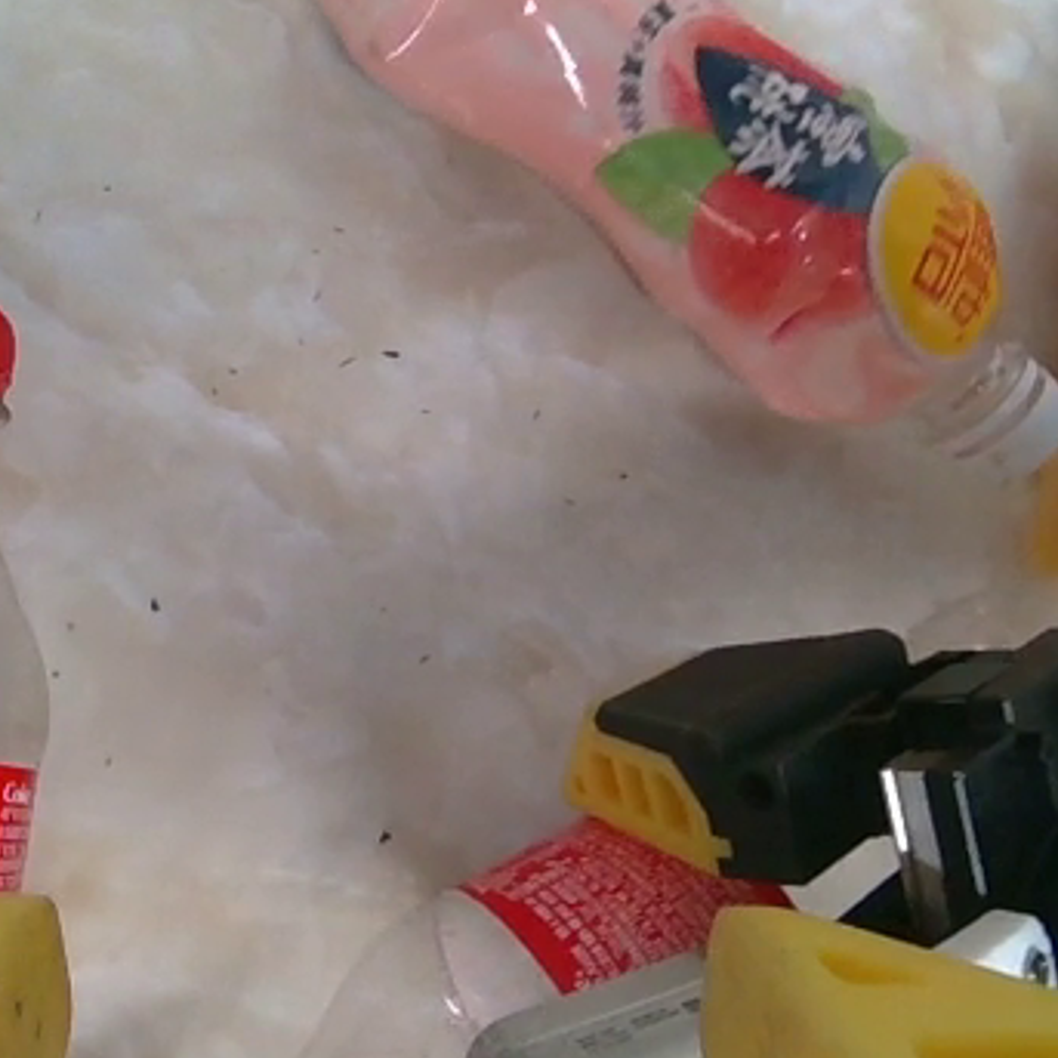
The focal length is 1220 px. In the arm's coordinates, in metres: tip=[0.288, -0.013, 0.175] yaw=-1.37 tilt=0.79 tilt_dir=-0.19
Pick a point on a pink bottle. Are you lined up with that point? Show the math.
Pink bottle: pixel (646, 112)
Where the gripper would land if lowered vertically: (92, 889)
Error right in the image ≈ 0.103 m
Error up in the image ≈ 0.166 m
Image right, in the arm's axes = (cos(yaw), sin(yaw)) = (cos(-1.37), sin(-1.37)) = (0.199, -0.980)
Image up, in the arm's axes = (-sin(yaw), cos(yaw)) = (0.980, 0.199)
Move = error right × image right + error up × image up = 0.103 × (0.199, -0.980) + 0.166 × (0.980, 0.199) = (0.183, -0.068) m
Goal = tip + move = (0.288, -0.013) + (0.183, -0.068) = (0.471, -0.081) m
Length of the move = √(0.183² + (-0.068)²) = 0.195 m
Lined up (within 0.02 m)? 0.195 ≥ 0.02, so no
